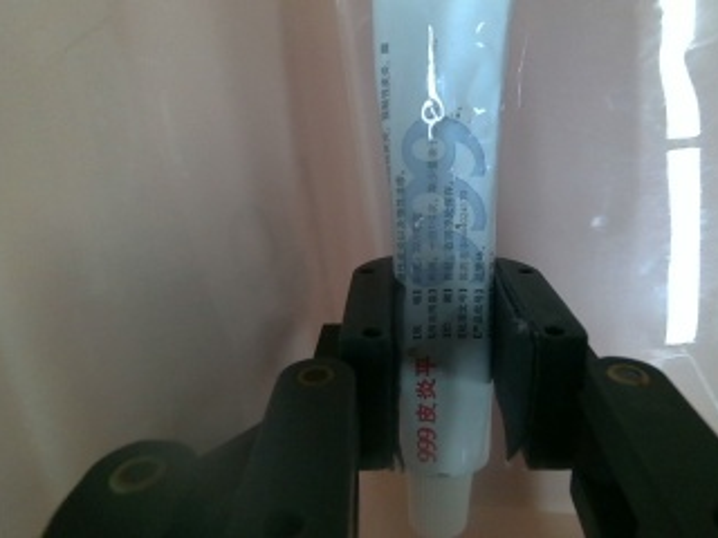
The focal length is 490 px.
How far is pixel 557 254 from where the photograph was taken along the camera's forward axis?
145 mm

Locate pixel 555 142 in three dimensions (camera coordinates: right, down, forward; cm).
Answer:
(5.7, -3.7, 13.7)

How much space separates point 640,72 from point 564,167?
31 millimetres

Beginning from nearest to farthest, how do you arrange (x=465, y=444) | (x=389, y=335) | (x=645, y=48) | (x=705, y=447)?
(x=705, y=447) < (x=389, y=335) < (x=465, y=444) < (x=645, y=48)

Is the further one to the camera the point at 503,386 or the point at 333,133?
the point at 333,133

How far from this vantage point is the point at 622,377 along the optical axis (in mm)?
68

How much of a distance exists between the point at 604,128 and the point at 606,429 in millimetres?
99

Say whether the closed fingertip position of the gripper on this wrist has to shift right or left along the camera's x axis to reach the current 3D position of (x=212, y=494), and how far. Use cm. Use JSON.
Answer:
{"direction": "left", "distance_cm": 3.6}

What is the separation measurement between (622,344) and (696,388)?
0.086 ft

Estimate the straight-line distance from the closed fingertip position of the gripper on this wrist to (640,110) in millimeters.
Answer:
79

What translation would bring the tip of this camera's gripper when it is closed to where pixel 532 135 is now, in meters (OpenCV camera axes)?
(0.033, -0.046, 0.027)

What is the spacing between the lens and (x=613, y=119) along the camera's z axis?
0.428 feet

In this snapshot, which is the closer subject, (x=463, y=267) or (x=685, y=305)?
(x=463, y=267)

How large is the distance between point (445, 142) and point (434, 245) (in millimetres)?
19

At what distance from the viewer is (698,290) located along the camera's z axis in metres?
0.134

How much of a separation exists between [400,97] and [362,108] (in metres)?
0.075

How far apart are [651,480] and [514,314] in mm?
36

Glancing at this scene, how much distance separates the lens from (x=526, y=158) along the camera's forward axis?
141 millimetres

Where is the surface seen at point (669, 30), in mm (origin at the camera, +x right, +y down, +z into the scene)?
(82, -63, 121)

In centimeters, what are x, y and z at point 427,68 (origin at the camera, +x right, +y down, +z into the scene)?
(1.2, -3.4, 8.1)

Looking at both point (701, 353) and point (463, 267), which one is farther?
point (701, 353)

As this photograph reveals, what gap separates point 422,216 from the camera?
0.290 feet

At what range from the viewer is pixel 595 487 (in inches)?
2.65

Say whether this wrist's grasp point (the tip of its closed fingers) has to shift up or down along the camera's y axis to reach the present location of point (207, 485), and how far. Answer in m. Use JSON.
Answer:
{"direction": "down", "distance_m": 0.020}

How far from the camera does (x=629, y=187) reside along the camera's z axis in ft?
0.437

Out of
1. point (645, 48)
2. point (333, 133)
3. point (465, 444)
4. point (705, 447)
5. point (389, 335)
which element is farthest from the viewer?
point (333, 133)

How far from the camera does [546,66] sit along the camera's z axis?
133mm
